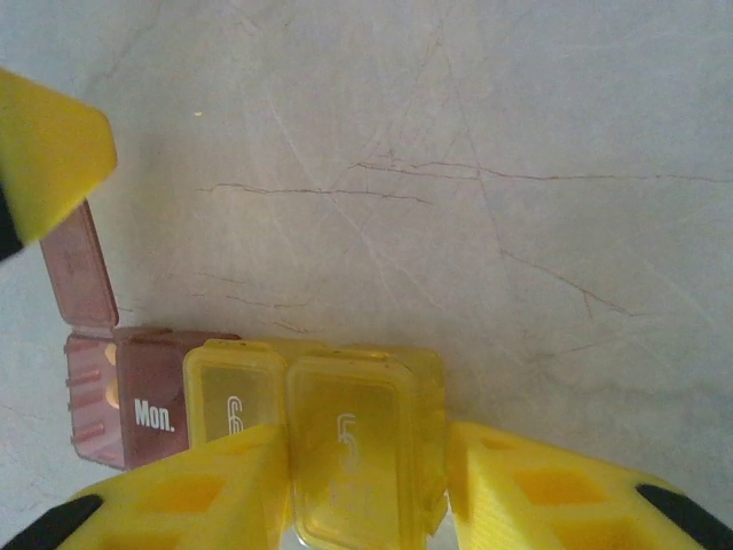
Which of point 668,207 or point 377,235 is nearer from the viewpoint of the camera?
point 668,207

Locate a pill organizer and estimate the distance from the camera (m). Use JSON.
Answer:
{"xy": [344, 401], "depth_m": 0.086}

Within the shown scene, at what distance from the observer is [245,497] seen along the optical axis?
0.06 meters

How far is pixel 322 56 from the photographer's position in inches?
4.35

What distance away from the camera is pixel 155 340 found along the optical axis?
11.6 cm

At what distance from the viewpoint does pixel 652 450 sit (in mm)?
83

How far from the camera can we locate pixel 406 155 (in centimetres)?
10.2

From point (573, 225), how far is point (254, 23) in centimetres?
9.6

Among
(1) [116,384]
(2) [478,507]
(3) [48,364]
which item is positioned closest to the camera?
(2) [478,507]

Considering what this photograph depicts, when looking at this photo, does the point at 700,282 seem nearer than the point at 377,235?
Yes

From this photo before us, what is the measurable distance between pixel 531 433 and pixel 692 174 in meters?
0.06

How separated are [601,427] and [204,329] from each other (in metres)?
0.11

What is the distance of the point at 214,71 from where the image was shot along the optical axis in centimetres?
12.8

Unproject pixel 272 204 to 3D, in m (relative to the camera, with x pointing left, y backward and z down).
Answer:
(0.024, -0.121, -0.019)

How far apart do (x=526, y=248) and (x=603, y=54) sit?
0.04 metres

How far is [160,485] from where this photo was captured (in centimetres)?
6.8

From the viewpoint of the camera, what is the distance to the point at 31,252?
0.18 meters

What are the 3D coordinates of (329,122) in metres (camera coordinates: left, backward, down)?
(0.008, -0.111, -0.038)
